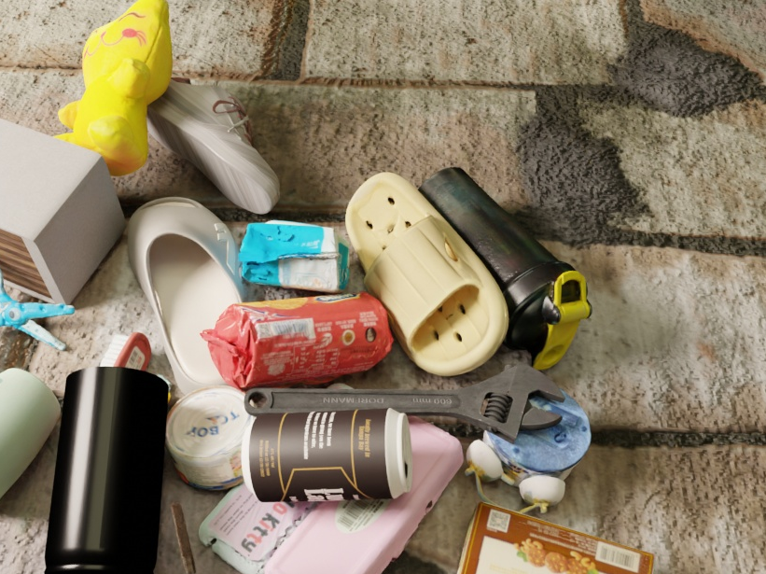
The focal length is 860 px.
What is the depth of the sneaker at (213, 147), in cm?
95.0
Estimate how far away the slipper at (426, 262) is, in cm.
82.4
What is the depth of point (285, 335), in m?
0.74
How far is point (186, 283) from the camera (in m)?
0.80
